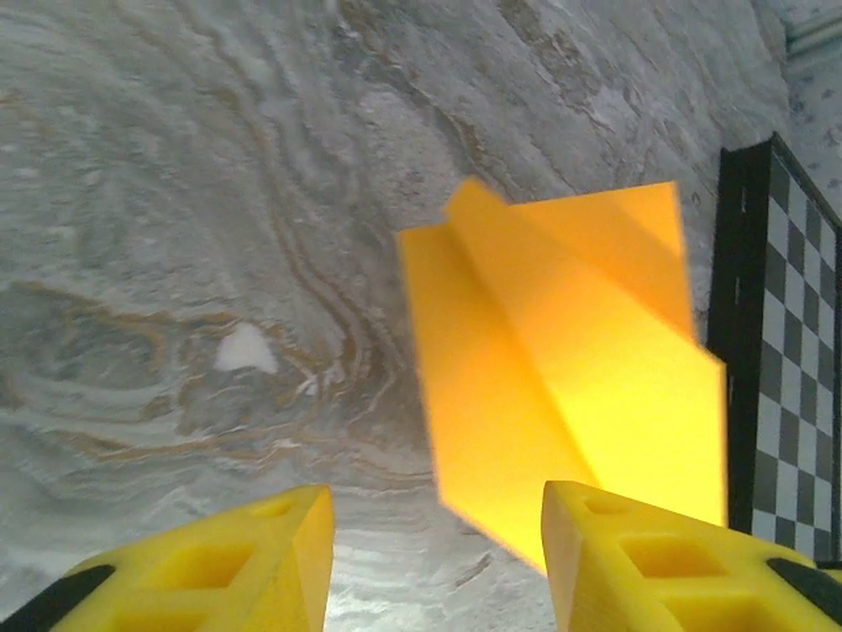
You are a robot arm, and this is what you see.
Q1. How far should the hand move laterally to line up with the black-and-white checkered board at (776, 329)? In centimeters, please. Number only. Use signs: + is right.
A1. 26.2

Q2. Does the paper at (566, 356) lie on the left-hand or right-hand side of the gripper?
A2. right

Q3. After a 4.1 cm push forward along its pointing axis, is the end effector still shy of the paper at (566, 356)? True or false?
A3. true

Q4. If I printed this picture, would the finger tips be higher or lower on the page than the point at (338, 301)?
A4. lower

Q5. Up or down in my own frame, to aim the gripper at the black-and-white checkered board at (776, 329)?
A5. down

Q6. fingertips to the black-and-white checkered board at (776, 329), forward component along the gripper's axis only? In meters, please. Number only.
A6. 0.281

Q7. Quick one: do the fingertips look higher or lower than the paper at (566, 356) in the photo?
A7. lower

